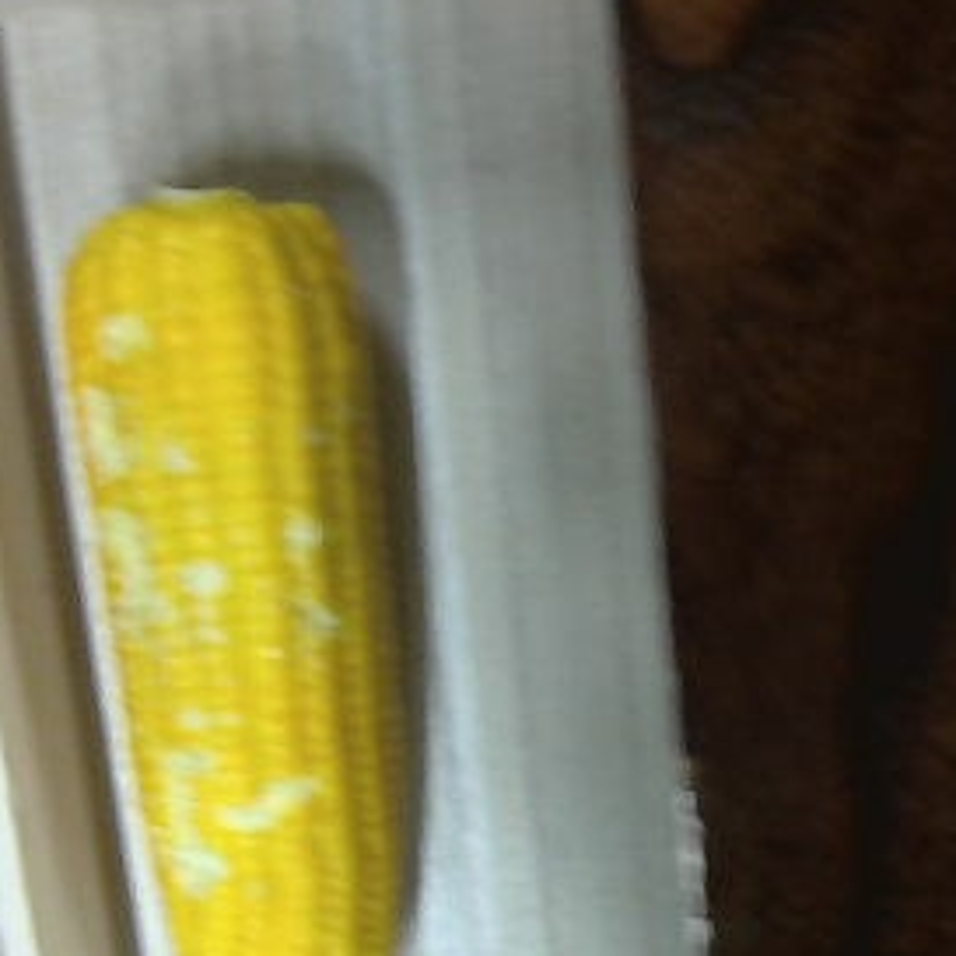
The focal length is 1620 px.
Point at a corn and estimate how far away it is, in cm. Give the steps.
Position in the image: (215, 358)
Endpoints: (119, 692), (398, 661)
Span in pixels = √((398 − 119)² + (692 − 661)²) = 281 px
True span ≈ 4.6 cm
Depth = focal length × true span / span in pixels = 1620 × 4.6 / 281 = 26.5 cm
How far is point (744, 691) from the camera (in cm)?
23.3
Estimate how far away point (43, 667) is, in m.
0.304
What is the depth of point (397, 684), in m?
0.290
